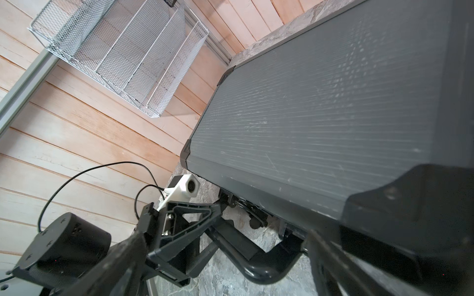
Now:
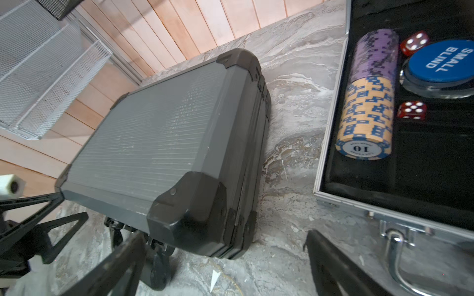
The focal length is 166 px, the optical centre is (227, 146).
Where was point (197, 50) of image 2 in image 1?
[301, 8]
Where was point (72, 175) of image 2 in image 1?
[195, 150]
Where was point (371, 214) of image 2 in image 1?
out of view
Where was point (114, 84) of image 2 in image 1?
[207, 65]
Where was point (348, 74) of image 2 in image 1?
out of view
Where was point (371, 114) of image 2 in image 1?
out of view
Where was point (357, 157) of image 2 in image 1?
out of view
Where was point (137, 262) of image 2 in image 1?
on the gripper
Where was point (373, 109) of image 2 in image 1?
out of view
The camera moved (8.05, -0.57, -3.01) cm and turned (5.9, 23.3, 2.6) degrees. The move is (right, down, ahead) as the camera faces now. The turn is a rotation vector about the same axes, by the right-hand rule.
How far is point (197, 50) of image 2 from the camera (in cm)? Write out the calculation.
Same point in image 1: (301, 8)
Lens distortion: small, but non-square pixels can throw off triangulation
Estimated depth ≈ 55.4 cm
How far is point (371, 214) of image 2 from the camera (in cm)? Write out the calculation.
Same point in image 1: out of view, so can't triangulate
Estimated depth ≈ 12.9 cm
